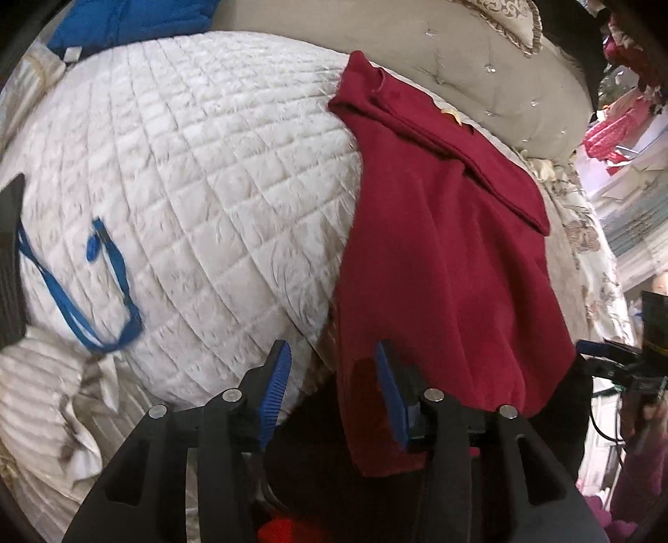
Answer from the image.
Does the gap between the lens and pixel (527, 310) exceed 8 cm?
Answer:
yes
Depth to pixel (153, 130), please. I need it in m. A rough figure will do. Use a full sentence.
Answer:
Seen from the camera, pixel (153, 130) lies at a depth of 0.16 m.
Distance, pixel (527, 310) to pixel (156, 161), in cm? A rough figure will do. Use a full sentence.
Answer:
Pixel (527, 310) and pixel (156, 161) are 34 cm apart.
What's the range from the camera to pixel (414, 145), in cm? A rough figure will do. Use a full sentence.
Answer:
From the lens, pixel (414, 145) is about 26 cm away.
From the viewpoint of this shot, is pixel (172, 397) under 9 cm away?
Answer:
no
